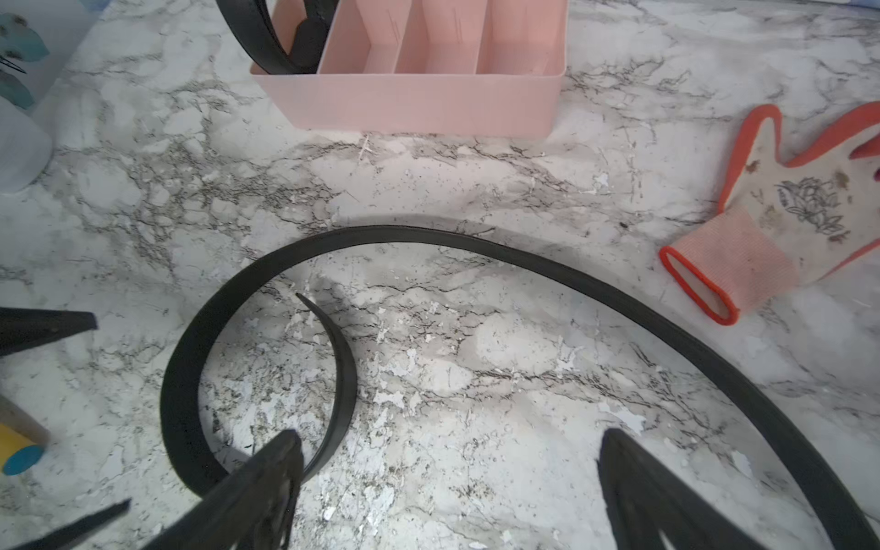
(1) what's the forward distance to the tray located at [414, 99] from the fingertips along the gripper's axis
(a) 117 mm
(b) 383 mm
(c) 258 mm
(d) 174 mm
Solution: c
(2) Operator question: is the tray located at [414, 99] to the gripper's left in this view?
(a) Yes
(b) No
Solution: a
